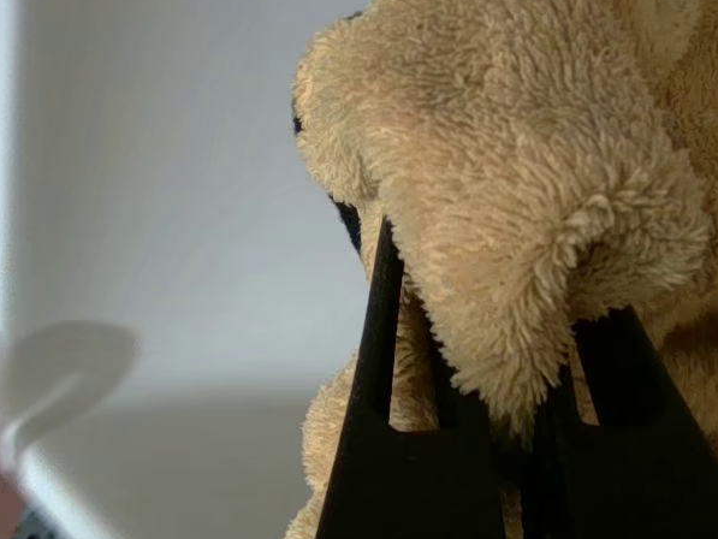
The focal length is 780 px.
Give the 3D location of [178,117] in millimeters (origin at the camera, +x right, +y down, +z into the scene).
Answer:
(-50, -43, 221)

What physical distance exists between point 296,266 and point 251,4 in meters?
0.078

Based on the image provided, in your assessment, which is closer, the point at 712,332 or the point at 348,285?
the point at 712,332

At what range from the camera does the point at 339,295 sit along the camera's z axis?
0.238m

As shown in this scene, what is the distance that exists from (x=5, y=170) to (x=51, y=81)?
0.031 meters

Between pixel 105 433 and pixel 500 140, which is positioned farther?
pixel 105 433

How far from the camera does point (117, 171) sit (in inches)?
8.92

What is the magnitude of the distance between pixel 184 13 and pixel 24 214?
74 mm

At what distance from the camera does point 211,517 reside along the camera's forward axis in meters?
0.231

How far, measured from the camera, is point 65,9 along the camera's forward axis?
193mm

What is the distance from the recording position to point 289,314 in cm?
24.4

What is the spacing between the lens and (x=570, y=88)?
94 mm

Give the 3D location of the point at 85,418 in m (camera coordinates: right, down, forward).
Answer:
(-0.082, 0.044, 0.246)

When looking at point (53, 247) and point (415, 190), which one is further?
point (53, 247)

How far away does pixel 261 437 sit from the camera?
24.5 centimetres

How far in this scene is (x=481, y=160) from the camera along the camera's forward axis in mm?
92

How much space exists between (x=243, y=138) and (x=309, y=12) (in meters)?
0.041

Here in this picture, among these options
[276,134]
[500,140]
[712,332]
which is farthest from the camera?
[276,134]

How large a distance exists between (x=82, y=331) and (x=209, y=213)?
0.181 ft

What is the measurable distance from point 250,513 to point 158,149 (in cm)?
10.8

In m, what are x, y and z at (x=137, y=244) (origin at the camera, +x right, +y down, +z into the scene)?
(-0.066, -0.008, 0.241)

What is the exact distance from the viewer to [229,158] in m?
0.228

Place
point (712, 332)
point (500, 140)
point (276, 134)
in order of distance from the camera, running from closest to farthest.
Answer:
1. point (500, 140)
2. point (712, 332)
3. point (276, 134)
